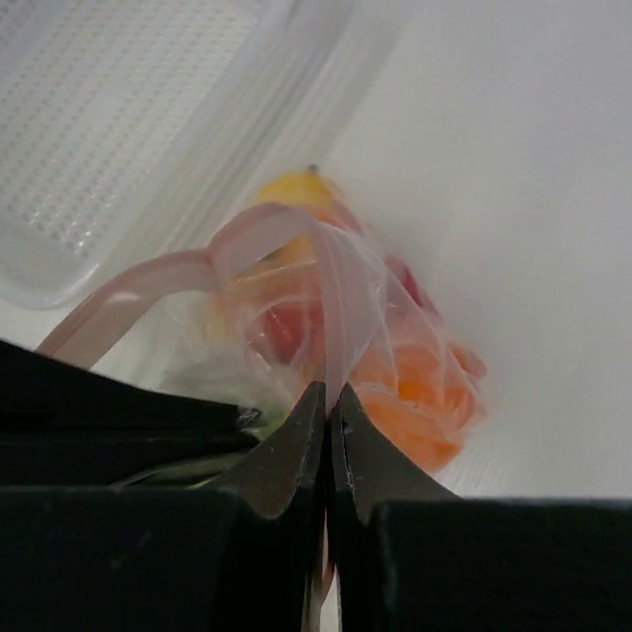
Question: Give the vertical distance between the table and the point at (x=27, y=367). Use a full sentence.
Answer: Measured up from the table, the point at (x=27, y=367) is at 12.4 inches.

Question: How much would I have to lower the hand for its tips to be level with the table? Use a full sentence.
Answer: The tool tip's height over the table is 10.6 inches.

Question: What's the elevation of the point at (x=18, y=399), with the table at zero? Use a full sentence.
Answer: Relative to the table, the height of the point at (x=18, y=399) is 12.6 inches.

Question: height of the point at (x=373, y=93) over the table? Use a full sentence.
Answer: Measured up from the table, the point at (x=373, y=93) is at 0.0 inches.

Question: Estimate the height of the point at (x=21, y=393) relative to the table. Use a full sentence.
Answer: Relative to the table, the height of the point at (x=21, y=393) is 12.5 inches.

